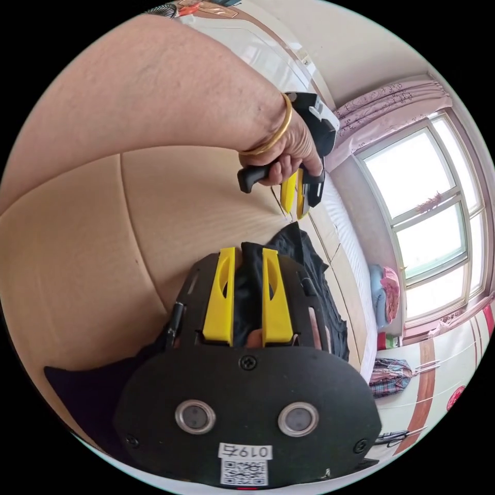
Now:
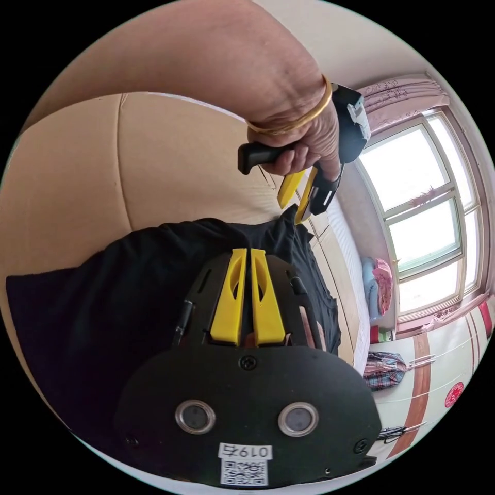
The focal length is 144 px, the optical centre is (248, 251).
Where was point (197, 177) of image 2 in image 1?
[222, 230]
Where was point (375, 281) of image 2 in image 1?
[383, 290]
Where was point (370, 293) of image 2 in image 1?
[378, 301]
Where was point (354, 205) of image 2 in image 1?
[362, 213]
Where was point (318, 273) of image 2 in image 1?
[332, 300]
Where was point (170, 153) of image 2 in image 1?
[190, 203]
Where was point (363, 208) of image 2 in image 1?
[371, 216]
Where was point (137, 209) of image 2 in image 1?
[169, 285]
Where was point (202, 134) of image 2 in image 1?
[219, 168]
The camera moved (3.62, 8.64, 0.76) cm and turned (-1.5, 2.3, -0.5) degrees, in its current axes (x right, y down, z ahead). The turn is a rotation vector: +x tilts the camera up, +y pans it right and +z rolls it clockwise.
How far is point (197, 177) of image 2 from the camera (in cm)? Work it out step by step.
Match in image 1: (222, 230)
Lens distortion: too large to triangulate
Depth by eye: about 22.0 cm
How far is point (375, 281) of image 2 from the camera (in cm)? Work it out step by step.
Match in image 1: (383, 290)
Lens distortion: too large to triangulate
Depth by eye: about 118.7 cm
